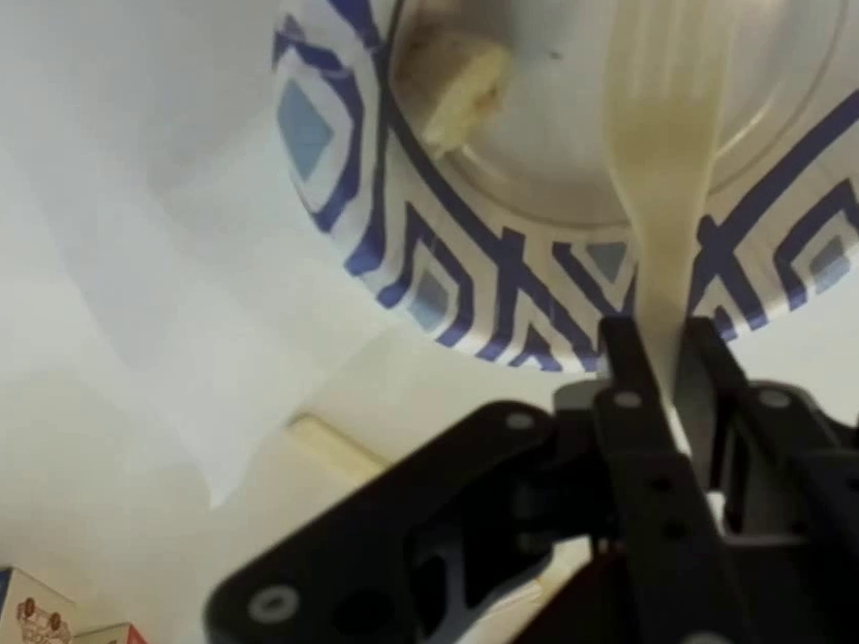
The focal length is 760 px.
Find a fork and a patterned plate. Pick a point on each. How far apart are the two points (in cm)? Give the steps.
Fork: at (678, 145), depth ≈ 16.6 cm
Patterned plate: at (481, 236), depth ≈ 17.4 cm
Gap in the image plane ≈ 4.8 cm
Depth gap = 17.4 - 16.6 = 0.8 cm
Straight-line distance = sqrt(gap in the image plane^2 + depth gap^2) = sqrt(4.8^2 + 0.8^2) = 4.9 cm
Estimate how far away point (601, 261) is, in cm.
18.5
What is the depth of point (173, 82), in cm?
15.3
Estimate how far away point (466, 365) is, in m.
0.229
